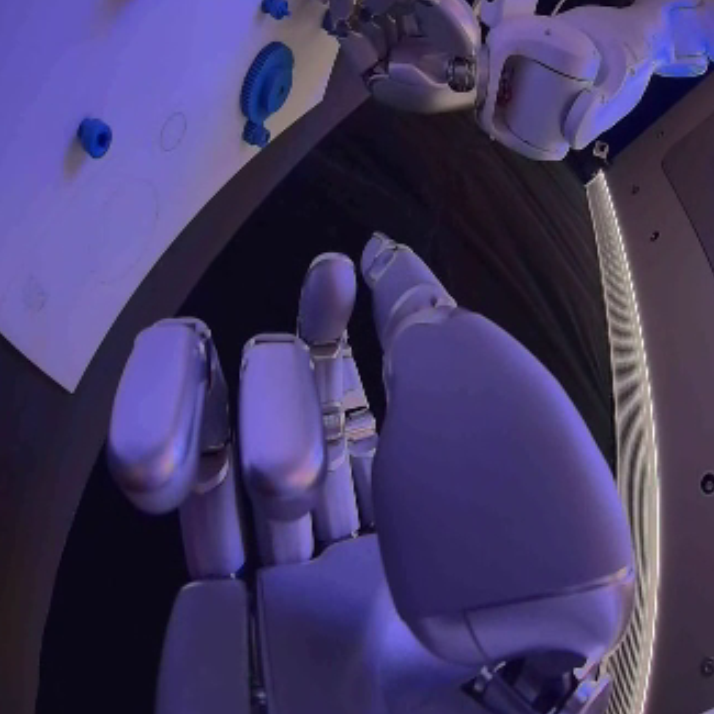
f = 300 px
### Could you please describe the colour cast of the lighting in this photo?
The scene is lit with a strong purple-blue light.

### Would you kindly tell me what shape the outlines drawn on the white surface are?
The faint outlines on the white surface are round.

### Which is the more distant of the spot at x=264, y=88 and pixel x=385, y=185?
pixel x=385, y=185

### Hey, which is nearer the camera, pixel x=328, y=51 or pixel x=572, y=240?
pixel x=328, y=51

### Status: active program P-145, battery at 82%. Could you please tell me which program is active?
P-145

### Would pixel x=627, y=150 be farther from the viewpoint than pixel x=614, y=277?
yes

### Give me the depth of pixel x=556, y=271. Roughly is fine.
approx. 1.3 meters

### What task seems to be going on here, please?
Handling or arranging blue gears

